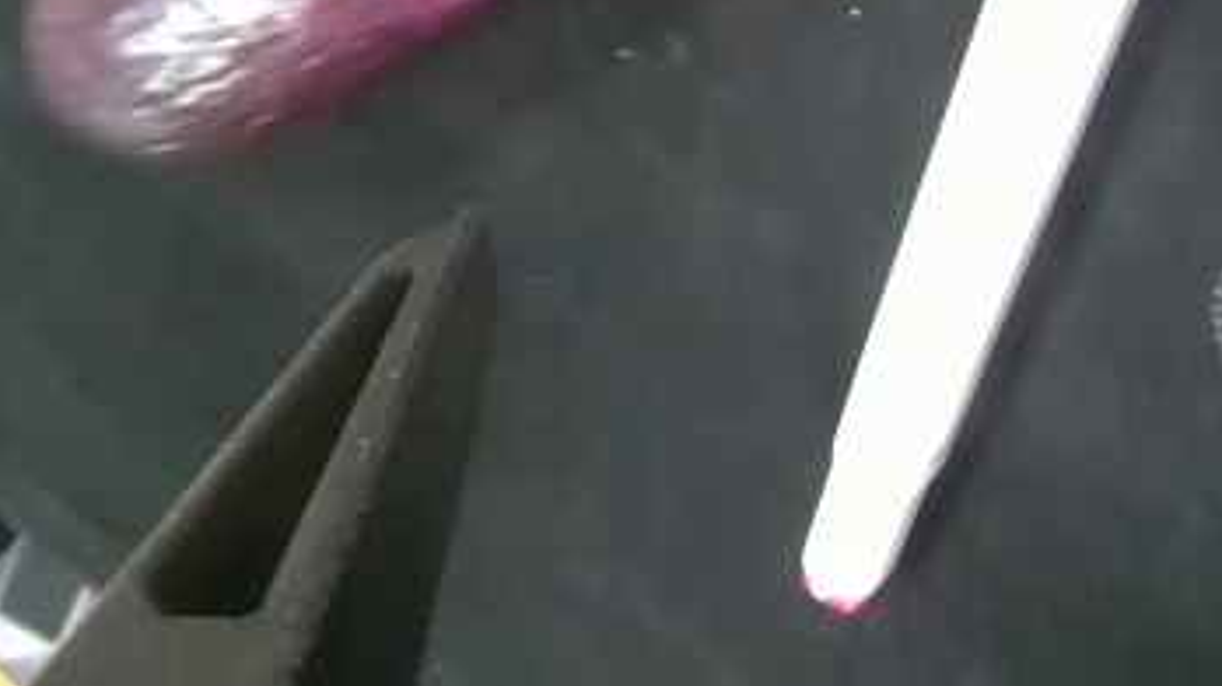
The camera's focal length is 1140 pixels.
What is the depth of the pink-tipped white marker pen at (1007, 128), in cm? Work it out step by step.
True size ≈ 1.6 cm
Edge pixels: (948, 106), (1072, 153)
Size in pixels = sqrt((1072 - 948)^2 + (153 - 106)^2) = 133 px
Depth = focal length * true size / size in pixels = 1140 * 1.6 / 133 = 13.7 cm
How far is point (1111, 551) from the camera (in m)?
0.17
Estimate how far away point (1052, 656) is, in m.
0.18
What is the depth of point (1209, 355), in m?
0.15
